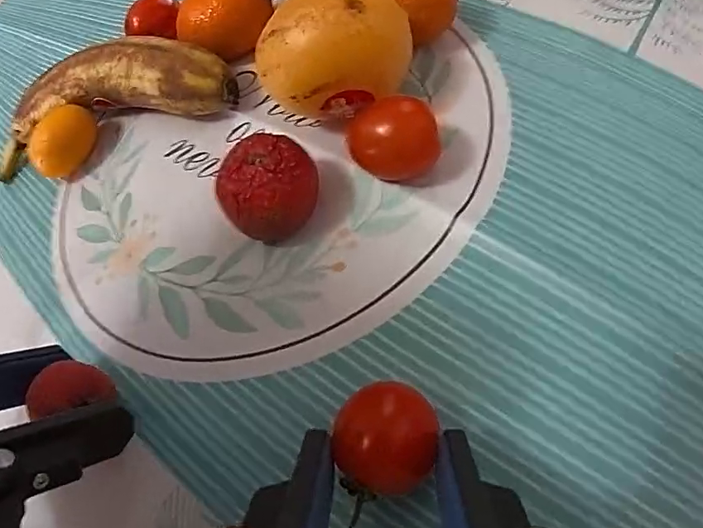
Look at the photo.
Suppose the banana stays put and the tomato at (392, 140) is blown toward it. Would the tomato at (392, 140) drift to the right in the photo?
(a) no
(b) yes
a
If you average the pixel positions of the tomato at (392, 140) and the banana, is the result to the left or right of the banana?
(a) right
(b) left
a
